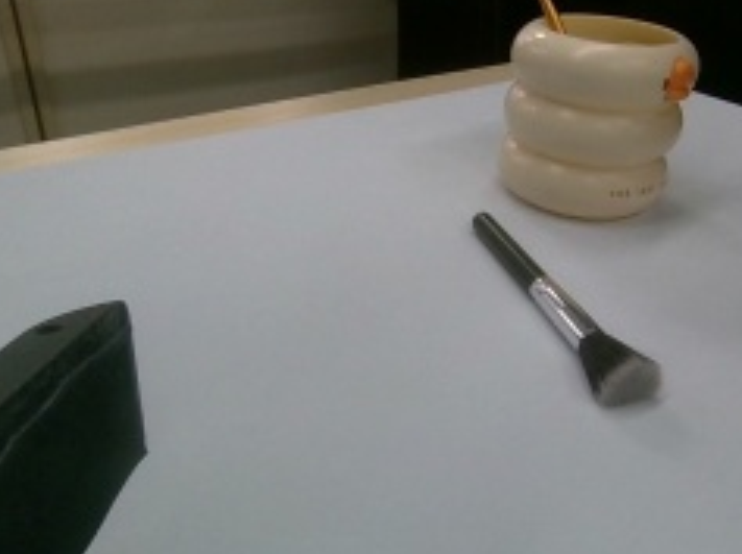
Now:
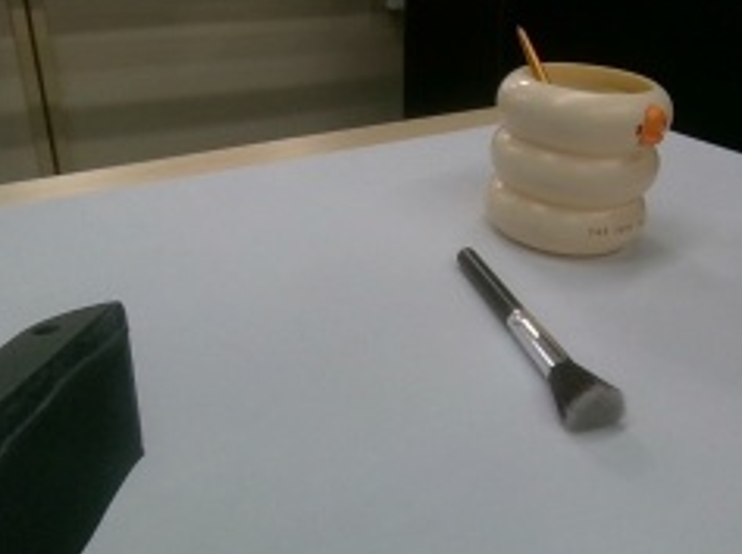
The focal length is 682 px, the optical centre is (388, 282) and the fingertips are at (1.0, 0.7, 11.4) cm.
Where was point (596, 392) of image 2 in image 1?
[632, 366]
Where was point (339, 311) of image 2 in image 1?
[352, 283]
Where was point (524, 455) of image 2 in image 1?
[557, 433]
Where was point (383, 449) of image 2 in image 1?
[407, 431]
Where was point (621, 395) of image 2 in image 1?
[658, 368]
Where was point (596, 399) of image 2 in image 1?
[632, 372]
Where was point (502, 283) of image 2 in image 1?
[522, 249]
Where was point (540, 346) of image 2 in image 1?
[567, 316]
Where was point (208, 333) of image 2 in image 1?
[212, 309]
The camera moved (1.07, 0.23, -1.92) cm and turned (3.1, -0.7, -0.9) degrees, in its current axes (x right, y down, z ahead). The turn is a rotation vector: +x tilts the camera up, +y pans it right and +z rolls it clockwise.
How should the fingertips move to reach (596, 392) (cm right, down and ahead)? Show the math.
Same point in image 1: (632, 366)
Lens distortion: small
Corrected for the turn = (632, 366) rotated by (-3.1, 0.7, 0.9) degrees = (642, 408)
Shift in x = 642 - 596 = 46 px
Pixels from centre = 642 - 388 = 254 px
Depth = (focal length * move right - pixels from centre * move ahead) / shift = (682 * 1.07 - 254 * (-1.92)) / 46 = (729.74 - (-487.68)) / 46 = 1217.42 / 46 = 26.5 cm
Right of the camera = (x - centre x) * depth / focal length = (596 - 388) * 26.5 / 682 = 8.1 cm
Down from the camera = (y - centre y) * depth / focal length = (392 - 282) * 26.5 / 682 = 4.3 cm
Offset = (right, down, depth) - fingertips = (8.1, 4.3, 26.5) - (1.0, 0.7, 11.4) = (7.1, 3.6, 15.1) cm
Is that point where the fingertips would close? no
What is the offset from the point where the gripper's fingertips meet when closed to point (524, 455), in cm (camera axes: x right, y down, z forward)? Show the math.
Same point in image 1: (557, 433)
Lens distortion: small
Corrected for the turn = (557, 433) rotated by (-3.1, 0.7, 0.9) degrees = (566, 476)
Shift in x = 566 - 524 = 42 px
Pixels from centre = 566 - 388 = 178 px
Depth = (focal length * move right - pixels from centre * move ahead) / shift = (682 * 1.07 - 178 * (-1.92)) / 42 = (729.74 - (-341.76)) / 42 = 1071.5 / 42 = 25.5 cm
Right of the camera = (x - centre x) * depth / focal length = (524 - 388) * 25.5 / 682 = 5.1 cm
Down from the camera = (y - centre y) * depth / focal length = (455 - 282) * 25.5 / 682 = 6.5 cm
Offset = (right, down, depth) - fingertips = (5.1, 6.5, 25.5) - (1.0, 0.7, 11.4) = (4.1, 5.8, 14.1) cm
Is that point where the fingertips would close? no
